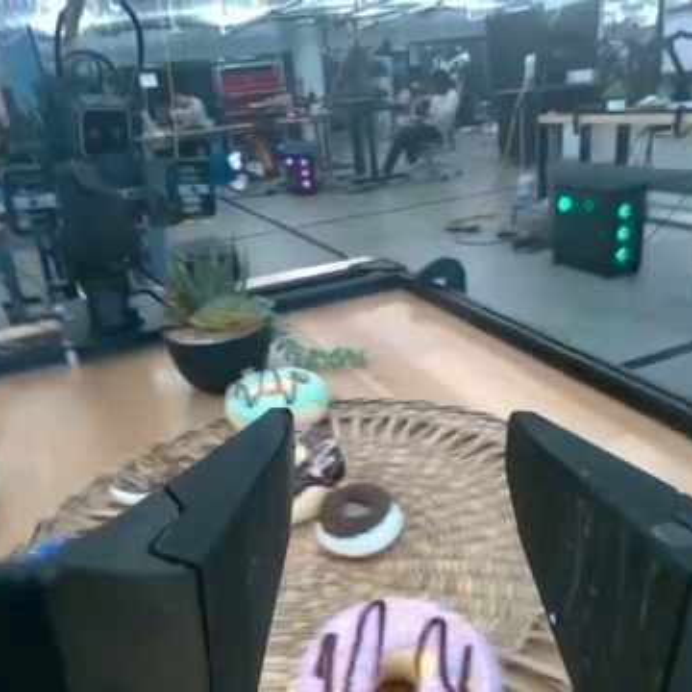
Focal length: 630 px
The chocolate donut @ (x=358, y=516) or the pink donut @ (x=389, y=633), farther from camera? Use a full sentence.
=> Given the chocolate donut @ (x=358, y=516) and the pink donut @ (x=389, y=633), the farther one from the lens is the chocolate donut.
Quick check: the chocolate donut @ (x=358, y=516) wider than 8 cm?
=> no
